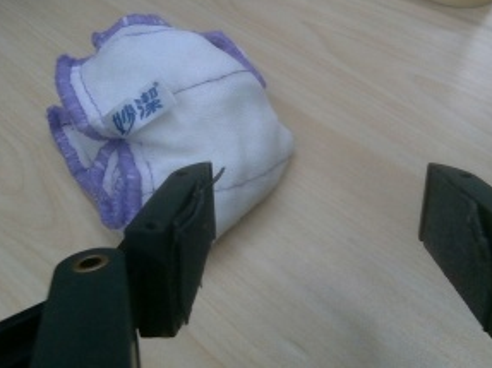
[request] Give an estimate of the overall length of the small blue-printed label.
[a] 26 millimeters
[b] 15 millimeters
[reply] [a] 26 millimeters
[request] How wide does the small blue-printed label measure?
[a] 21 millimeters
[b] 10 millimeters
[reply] [b] 10 millimeters
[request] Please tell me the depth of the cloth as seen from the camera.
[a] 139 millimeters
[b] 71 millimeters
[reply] [a] 139 millimeters
